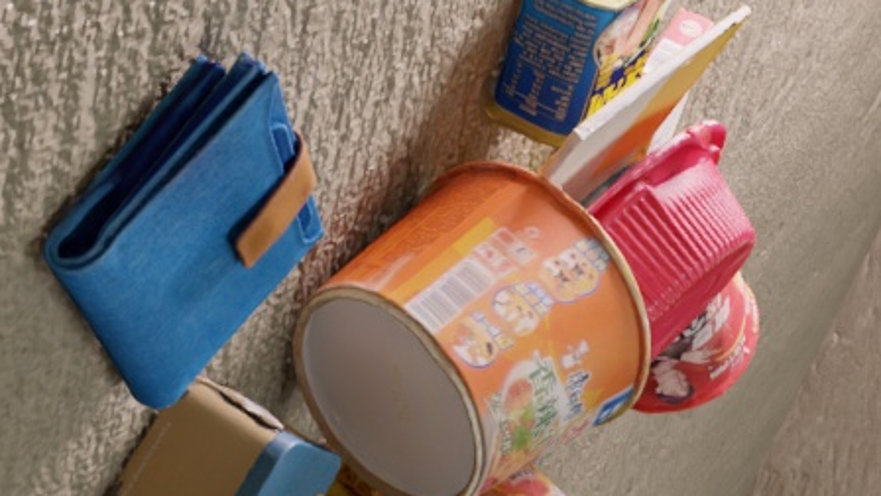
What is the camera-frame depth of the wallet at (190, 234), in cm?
67.4
